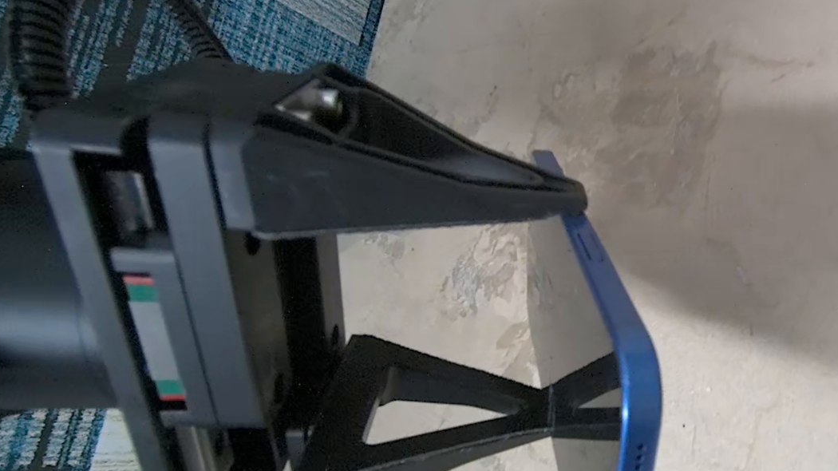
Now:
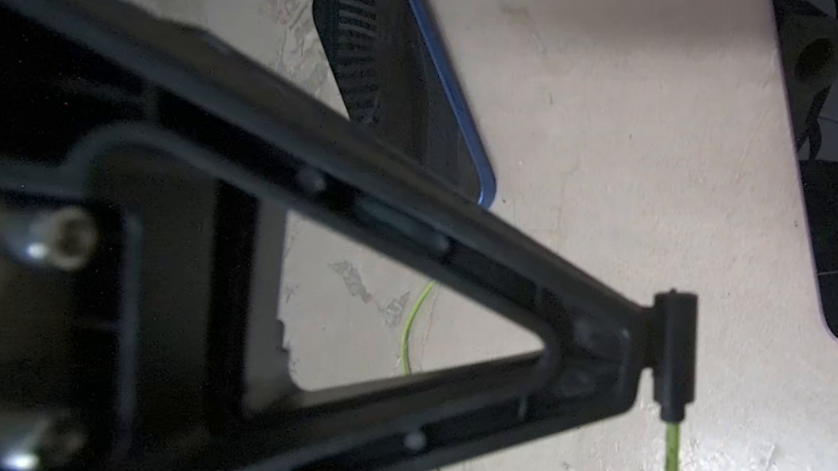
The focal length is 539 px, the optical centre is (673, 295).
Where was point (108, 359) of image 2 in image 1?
moved
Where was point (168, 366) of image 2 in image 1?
moved
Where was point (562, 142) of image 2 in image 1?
[761, 377]
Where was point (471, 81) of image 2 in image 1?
[662, 301]
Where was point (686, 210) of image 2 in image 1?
out of view
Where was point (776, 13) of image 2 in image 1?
out of view
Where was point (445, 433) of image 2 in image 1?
moved
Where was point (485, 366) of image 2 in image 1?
moved
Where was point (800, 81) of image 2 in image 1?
out of view
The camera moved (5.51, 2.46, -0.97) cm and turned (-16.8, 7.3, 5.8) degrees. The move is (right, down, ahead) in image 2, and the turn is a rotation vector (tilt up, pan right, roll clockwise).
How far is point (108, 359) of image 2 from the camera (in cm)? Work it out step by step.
Match in image 1: it moved, so can't triangulate
Depth by eye: about 6.5 cm
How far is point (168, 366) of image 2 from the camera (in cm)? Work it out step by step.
Match in image 1: it moved, so can't triangulate
Depth by eye: about 6.9 cm
